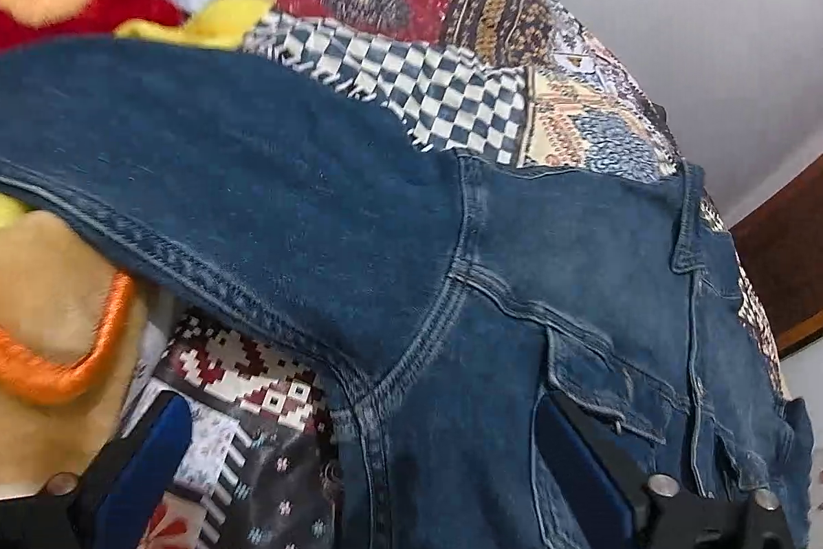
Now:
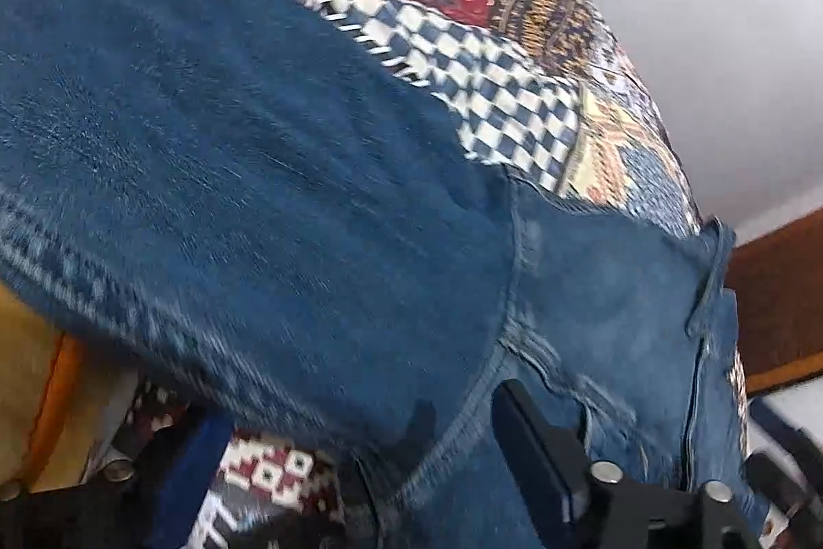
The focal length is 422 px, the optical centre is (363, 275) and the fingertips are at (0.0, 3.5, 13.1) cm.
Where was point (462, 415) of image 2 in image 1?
[421, 334]
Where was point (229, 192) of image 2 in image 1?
[224, 188]
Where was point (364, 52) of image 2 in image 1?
[318, 84]
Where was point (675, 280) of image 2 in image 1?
[643, 220]
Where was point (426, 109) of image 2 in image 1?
[370, 115]
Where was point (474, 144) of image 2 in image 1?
[429, 138]
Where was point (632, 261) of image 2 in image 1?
[589, 207]
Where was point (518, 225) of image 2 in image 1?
[465, 192]
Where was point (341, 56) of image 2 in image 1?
[294, 88]
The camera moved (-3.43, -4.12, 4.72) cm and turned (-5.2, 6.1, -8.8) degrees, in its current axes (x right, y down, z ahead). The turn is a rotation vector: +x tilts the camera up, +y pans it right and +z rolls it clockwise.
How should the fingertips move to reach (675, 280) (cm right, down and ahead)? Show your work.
Same point in image 1: (643, 220)
Lens distortion: too large to triangulate
Depth: about 25.3 cm
Right of the camera: about 23.3 cm
Down from the camera: about 0.4 cm
From the fingertips = (right, down, depth) - fingertips = (23.3, 0.4, 25.3) - (0.0, 3.5, 13.1) = (23.3, -3.1, 12.2) cm
Between the fingers? no
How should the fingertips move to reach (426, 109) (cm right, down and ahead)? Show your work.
Same point in image 1: (370, 115)
Lens distortion: small
Corrected for the turn = (370, 115) rotated by (5.2, -6.1, 8.8) degrees = (353, 69)
Disparity in x = 353 - 426 = -73 px
Pixels from centre = 353 - 363 = -10 px
Depth = (focal length * move right - pixels from centre * move ahead) / disparity = (422 * (-3.43) - (-10) * 4.72) / (-73) = (-1447.46 - (-47.2)) / (-73) = -1400.26 / (-73) = 19.2 cm
Right of the camera: about 3.0 cm
Down from the camera: about -8.0 cm
From the fingertips = (right, down, depth) - fingertips = (3.0, -8.0, 19.2) - (0.0, 3.5, 13.1) = (3.0, -11.5, 6.1) cm
Between the fingers? no
